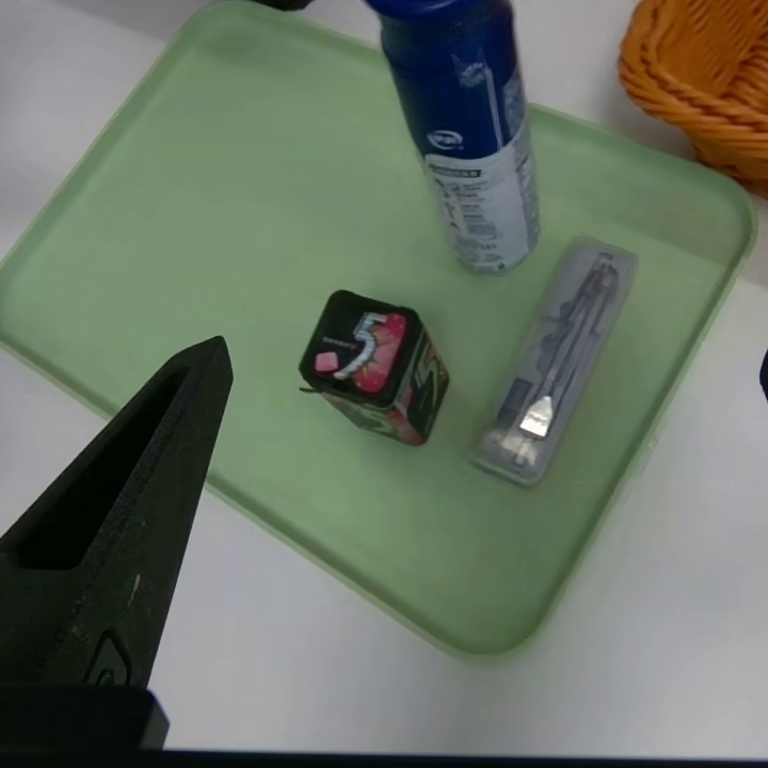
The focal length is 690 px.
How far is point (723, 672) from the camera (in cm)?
28.9
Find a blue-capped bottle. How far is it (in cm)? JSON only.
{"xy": [450, 49], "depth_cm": 22.0}
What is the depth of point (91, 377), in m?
0.394
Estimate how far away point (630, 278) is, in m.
0.338
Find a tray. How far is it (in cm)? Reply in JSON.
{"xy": [241, 204], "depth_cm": 41.1}
